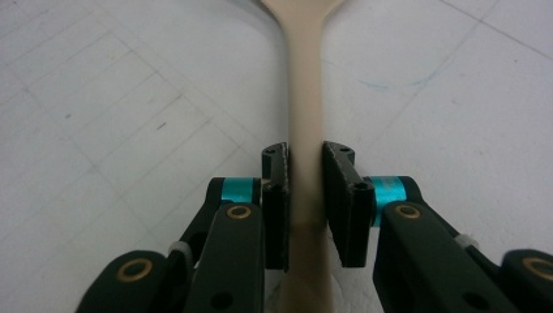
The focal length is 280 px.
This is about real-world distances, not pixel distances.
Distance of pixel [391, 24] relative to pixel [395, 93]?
roughly 4.2 centimeters
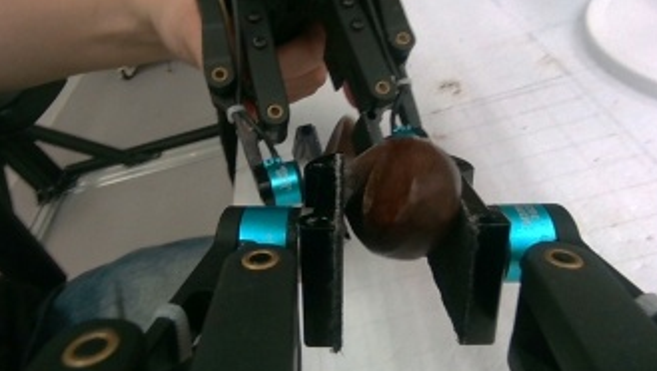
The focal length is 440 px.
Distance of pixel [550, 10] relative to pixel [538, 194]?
roughly 20.6 centimeters
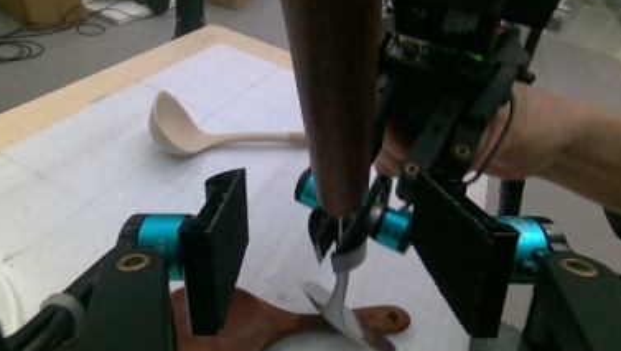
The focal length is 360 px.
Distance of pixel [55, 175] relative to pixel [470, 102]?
roughly 39.2 centimeters
